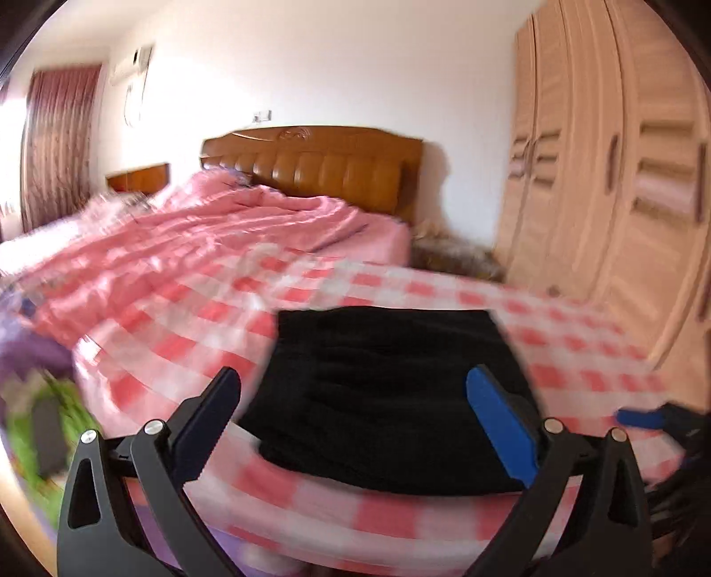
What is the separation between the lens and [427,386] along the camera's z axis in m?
0.261

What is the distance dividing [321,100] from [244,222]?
121.1cm

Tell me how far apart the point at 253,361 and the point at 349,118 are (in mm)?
1788

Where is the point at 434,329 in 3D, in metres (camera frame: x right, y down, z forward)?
(0.099, 0.046, 0.330)

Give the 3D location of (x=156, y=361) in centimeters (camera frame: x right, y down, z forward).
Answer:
(-27.4, 9.6, 29.9)

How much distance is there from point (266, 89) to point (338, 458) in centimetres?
228.5

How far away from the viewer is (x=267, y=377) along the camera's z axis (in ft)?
0.790

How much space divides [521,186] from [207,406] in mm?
1680

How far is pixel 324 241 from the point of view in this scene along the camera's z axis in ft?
3.411

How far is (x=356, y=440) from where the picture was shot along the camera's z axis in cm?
18.3

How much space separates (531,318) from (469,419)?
392 millimetres

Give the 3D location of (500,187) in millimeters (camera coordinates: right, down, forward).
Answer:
(979, -709, 1562)

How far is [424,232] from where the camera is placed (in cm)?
174.1

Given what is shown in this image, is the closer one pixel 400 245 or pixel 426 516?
pixel 426 516

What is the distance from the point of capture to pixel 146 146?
76.72 inches

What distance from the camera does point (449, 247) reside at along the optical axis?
5.109 ft

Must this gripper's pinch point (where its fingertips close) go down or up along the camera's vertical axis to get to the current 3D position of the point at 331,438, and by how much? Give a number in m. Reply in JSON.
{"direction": "down", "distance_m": 0.073}

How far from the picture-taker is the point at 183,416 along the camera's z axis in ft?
0.226

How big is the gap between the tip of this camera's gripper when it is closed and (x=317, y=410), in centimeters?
9.6

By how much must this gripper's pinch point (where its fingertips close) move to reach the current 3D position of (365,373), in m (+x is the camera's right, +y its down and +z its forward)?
(0.010, 0.045, 0.135)

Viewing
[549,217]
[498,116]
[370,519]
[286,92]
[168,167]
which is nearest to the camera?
[370,519]

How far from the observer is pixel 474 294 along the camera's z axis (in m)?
0.557

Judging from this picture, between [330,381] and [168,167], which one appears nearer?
[330,381]

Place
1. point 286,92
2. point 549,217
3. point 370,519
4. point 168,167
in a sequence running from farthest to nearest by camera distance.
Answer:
point 168,167, point 286,92, point 549,217, point 370,519

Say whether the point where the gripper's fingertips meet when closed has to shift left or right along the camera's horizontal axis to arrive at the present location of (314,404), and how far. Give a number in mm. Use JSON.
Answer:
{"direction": "left", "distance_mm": 32}

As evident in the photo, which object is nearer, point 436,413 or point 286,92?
point 436,413

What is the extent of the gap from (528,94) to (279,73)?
5.641ft
